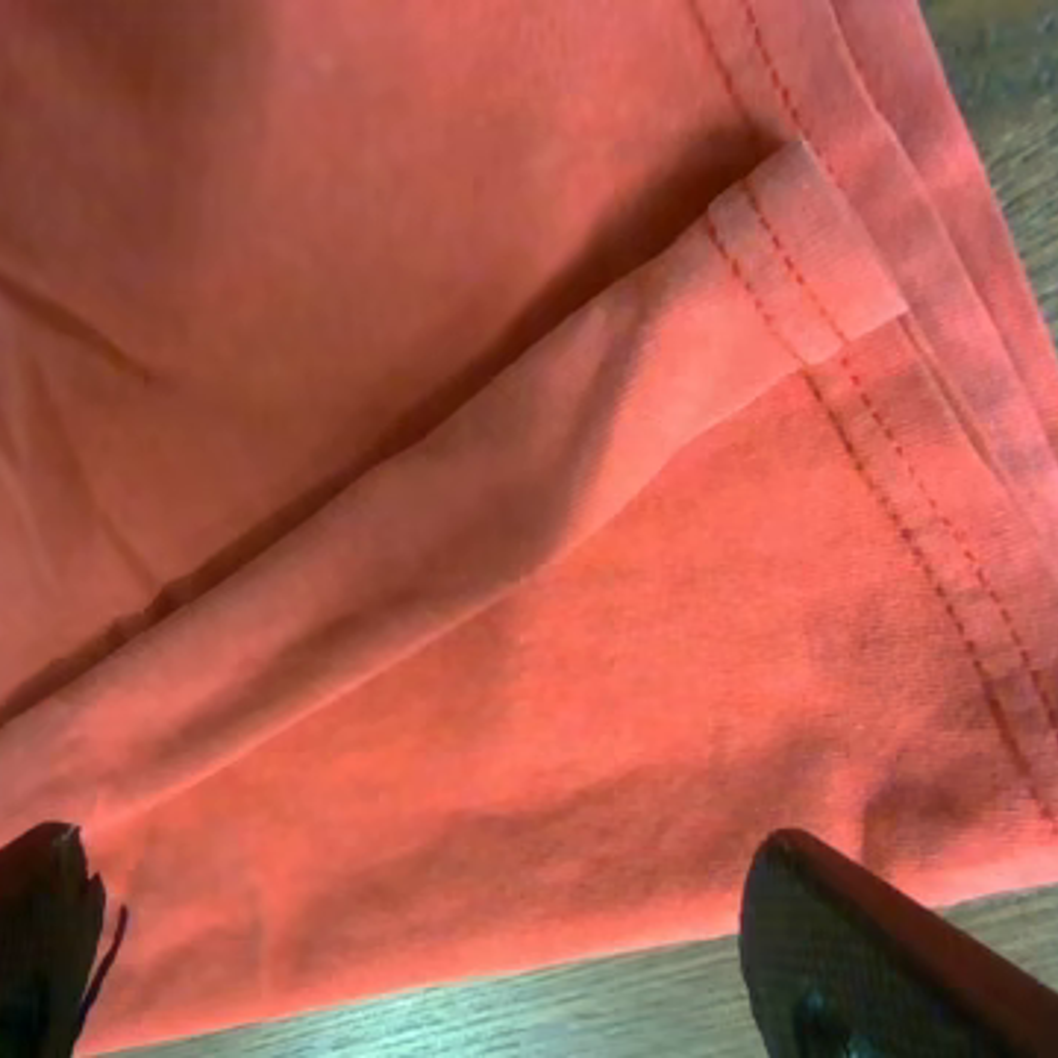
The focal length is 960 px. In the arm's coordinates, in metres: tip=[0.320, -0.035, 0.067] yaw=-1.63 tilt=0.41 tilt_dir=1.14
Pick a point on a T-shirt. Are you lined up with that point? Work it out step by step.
T-shirt: at (304, 439)
Where the gripper would land: (585, 618)
Error right in the image ≈ -0.053 m
Error up in the image ≈ 0.027 m
Image right, in the arm's axes = (cos(yaw), sin(yaw)) = (cos(-1.63), sin(-1.63)) = (-0.059, -0.998)
Image up, in the arm's axes = (-sin(yaw), cos(yaw)) = (0.998, -0.059)
Move = error right · image right + error up · image up = -0.053 · (-0.059, -0.998) + 0.027 · (0.998, -0.059) = (0.030, 0.051) m
Goal = tip + move = (0.320, -0.035) + (0.030, 0.051) = (0.350, 0.016) m
Length of the move = √(0.030² + 0.051²) = 0.059 m
Lined up (within 0.02 m)? 0.059 ≥ 0.02, so no
